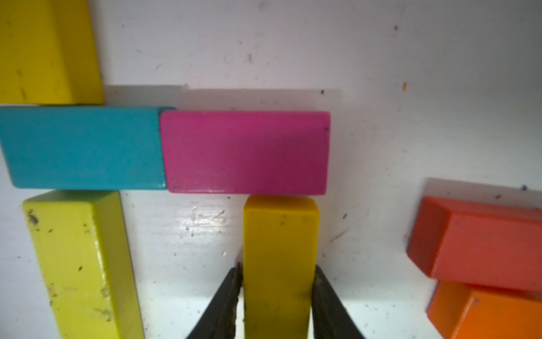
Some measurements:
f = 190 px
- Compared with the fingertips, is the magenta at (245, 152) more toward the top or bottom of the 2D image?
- top
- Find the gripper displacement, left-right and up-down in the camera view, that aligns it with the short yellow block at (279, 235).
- right: 3 mm; up: 33 mm
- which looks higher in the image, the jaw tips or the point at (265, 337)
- the jaw tips
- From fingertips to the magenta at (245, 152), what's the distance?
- 63 mm
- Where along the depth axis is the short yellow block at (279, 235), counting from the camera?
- 74 mm
